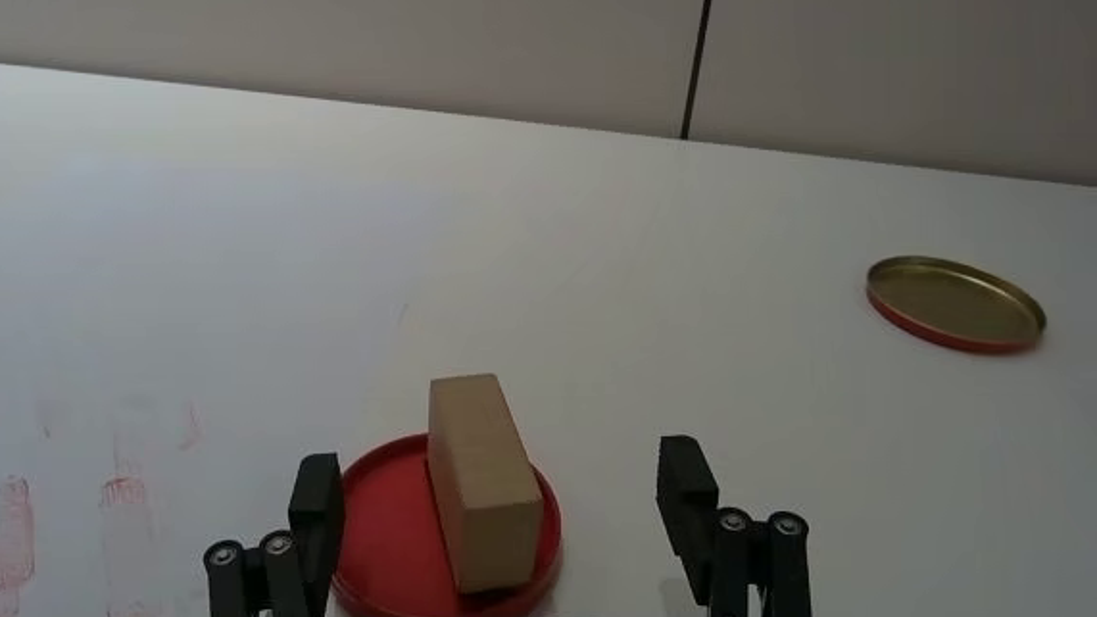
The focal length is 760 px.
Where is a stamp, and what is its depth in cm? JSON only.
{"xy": [485, 473], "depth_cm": 17.0}
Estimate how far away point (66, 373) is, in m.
0.262
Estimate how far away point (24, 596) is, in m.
0.189
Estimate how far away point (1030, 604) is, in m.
0.196
